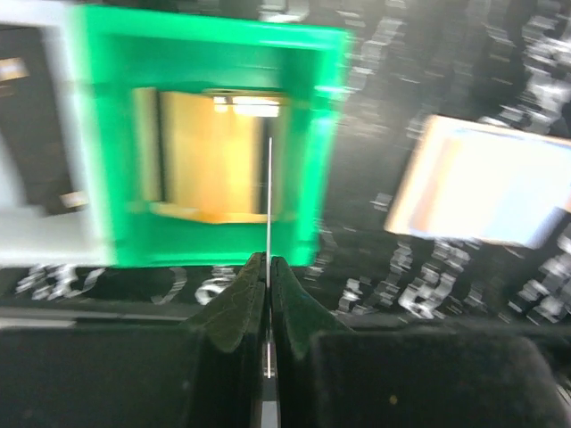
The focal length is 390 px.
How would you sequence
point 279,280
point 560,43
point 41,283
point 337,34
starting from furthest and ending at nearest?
point 41,283, point 560,43, point 337,34, point 279,280

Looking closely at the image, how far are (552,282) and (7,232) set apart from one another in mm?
510

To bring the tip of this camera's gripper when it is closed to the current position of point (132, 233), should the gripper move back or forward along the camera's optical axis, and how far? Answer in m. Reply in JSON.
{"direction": "forward", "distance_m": 0.089}

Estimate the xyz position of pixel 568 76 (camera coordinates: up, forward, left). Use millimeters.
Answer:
(104, 294, -213)

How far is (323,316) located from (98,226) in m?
0.171

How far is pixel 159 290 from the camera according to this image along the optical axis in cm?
34.9

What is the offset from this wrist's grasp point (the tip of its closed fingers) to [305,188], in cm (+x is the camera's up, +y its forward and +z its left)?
(3.4, 7.3, -1.8)

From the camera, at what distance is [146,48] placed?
23.1 cm

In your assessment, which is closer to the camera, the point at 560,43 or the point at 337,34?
the point at 337,34

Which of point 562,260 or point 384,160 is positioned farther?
point 562,260

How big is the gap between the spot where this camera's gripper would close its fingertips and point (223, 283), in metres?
0.213

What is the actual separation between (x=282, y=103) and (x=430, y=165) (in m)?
0.132

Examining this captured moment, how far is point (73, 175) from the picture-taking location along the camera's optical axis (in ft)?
0.870

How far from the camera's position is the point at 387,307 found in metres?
0.401

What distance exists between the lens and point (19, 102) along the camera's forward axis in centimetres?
23.5

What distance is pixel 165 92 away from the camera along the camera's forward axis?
0.816 feet

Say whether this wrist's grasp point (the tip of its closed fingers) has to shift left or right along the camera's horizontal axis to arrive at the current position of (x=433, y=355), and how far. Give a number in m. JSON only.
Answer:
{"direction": "right", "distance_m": 0.019}

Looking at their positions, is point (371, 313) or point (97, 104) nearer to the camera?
point (97, 104)

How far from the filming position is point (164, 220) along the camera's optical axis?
11.51 inches

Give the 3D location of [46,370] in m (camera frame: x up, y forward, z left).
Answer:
(-0.013, 0.030, 0.019)

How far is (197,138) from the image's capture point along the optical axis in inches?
10.16

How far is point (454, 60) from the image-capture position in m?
0.275

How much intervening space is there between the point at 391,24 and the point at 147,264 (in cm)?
23.3

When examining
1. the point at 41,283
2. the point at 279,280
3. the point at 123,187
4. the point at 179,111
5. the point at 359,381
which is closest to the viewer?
the point at 359,381

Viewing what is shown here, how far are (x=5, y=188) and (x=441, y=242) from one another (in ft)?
1.188

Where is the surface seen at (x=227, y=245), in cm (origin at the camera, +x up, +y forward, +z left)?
(-2.4, 28.8, 4.3)

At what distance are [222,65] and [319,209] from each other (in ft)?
0.454
